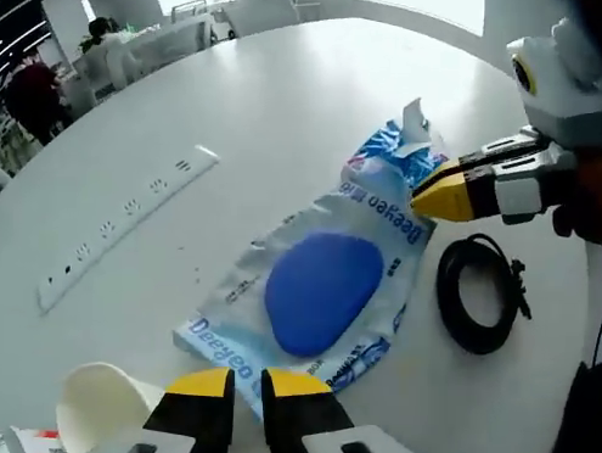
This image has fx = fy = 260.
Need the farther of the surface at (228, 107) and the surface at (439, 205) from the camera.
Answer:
The surface at (228, 107).
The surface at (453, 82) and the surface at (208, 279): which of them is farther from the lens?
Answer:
The surface at (453, 82).
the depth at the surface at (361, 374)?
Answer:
18.1cm.
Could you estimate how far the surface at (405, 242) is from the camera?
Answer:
23.9cm.
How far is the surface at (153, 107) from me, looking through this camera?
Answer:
48.1cm.
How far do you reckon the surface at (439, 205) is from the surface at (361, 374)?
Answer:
14.3cm.
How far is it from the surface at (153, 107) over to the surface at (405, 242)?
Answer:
57.6cm.
